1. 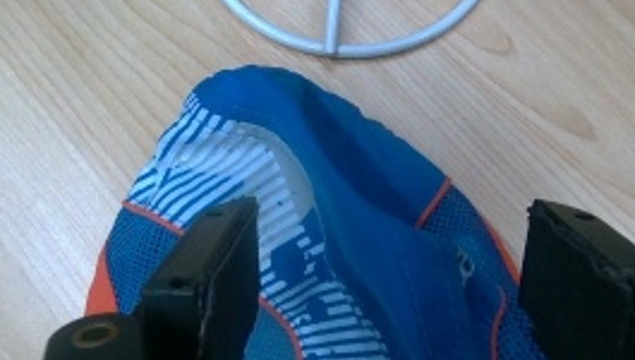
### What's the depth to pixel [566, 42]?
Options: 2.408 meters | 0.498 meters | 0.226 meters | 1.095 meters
0.226 meters

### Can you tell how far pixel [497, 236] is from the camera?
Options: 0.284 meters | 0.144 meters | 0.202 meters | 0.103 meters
0.202 meters

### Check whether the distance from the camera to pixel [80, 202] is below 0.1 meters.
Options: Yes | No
No

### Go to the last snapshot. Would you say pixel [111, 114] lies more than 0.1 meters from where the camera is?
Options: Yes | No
Yes

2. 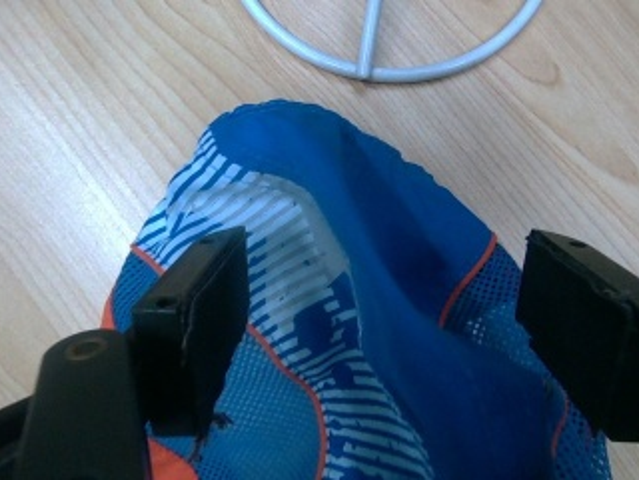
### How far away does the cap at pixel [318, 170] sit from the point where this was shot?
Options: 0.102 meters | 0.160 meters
0.102 meters

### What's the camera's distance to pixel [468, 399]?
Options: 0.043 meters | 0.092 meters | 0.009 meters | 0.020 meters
0.092 meters

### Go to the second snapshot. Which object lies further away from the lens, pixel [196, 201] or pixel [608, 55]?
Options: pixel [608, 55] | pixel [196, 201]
pixel [608, 55]

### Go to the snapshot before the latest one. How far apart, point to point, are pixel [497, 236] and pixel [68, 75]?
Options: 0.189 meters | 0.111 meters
0.189 meters

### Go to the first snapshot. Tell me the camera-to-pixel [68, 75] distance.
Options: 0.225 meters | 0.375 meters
0.225 meters

